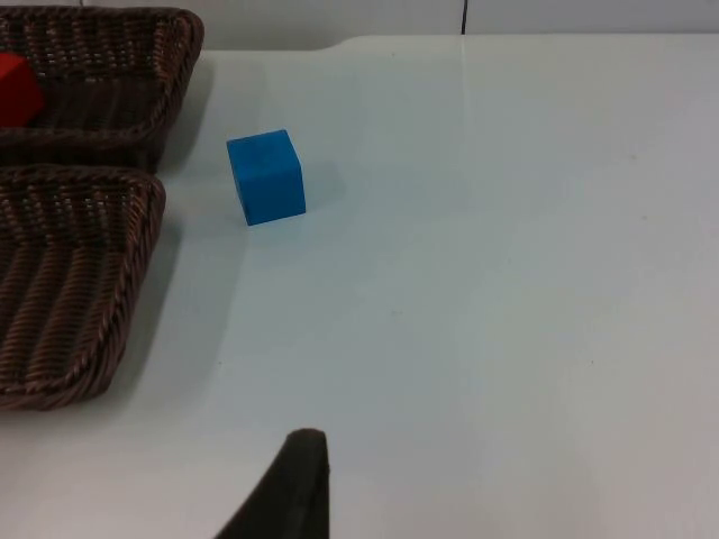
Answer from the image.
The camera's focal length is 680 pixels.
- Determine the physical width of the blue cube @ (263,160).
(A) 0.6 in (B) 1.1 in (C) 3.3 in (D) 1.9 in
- D
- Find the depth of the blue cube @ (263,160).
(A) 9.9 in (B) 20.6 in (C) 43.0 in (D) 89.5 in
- B
